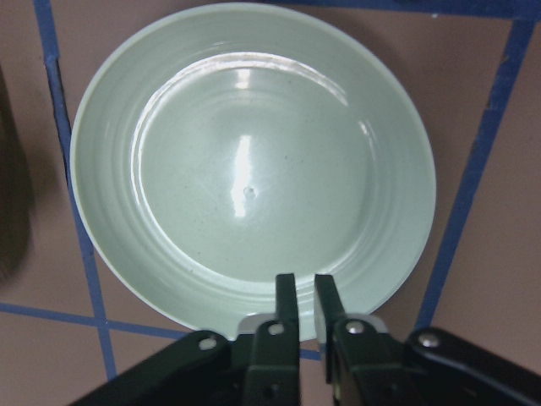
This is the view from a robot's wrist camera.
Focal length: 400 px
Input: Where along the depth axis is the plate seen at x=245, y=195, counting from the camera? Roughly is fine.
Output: 23 centimeters
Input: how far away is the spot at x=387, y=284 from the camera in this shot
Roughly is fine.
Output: 23 centimeters
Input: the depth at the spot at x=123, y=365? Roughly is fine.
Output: 33 centimeters
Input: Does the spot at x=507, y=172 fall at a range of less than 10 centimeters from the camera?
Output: No
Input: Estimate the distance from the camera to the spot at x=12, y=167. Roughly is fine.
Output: 25 centimeters
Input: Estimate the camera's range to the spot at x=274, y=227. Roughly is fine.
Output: 24 centimeters
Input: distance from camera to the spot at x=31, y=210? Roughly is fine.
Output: 27 centimeters
